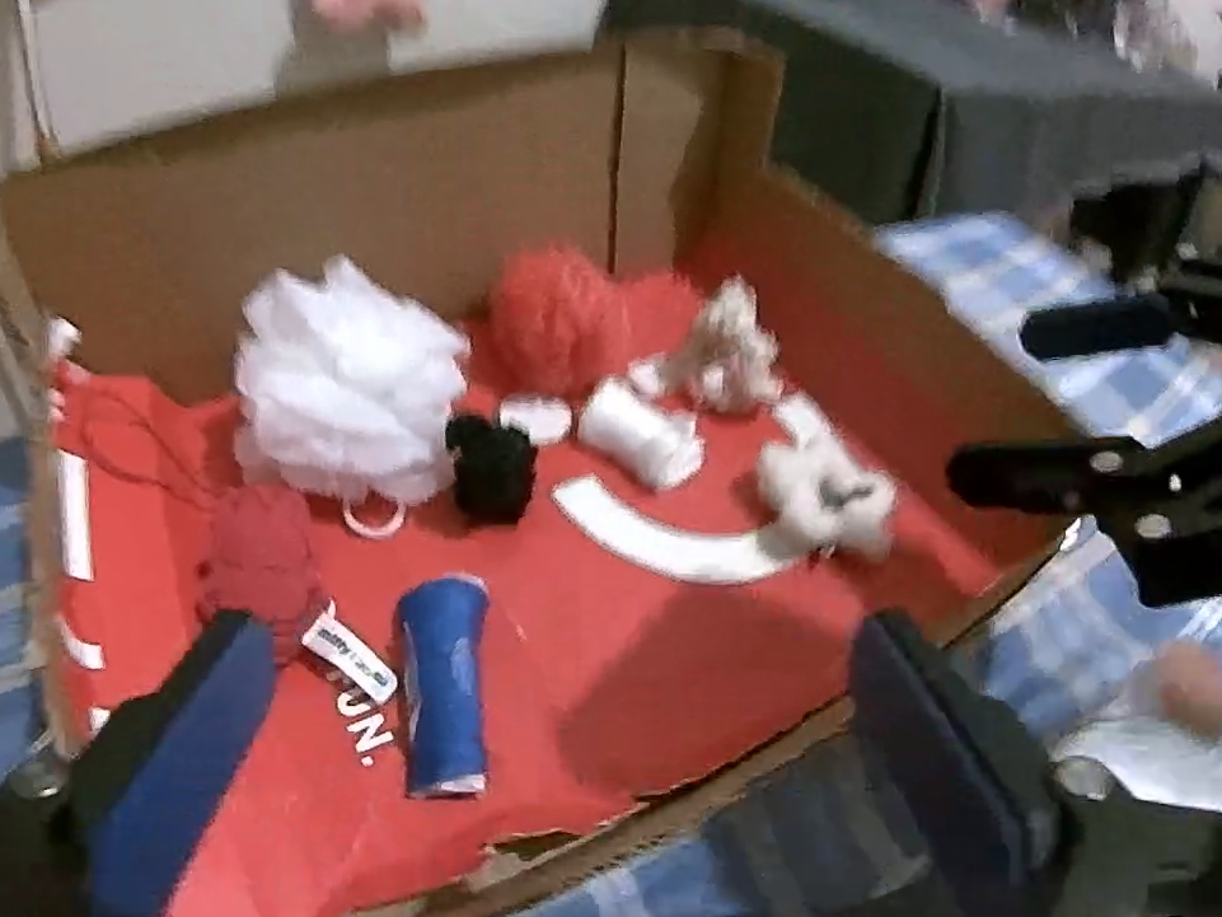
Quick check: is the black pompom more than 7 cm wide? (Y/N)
N
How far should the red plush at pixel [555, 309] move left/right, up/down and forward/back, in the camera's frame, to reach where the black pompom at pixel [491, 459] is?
left 2.3 cm, down 6.0 cm and back 4.5 cm
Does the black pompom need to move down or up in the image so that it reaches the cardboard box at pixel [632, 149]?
up
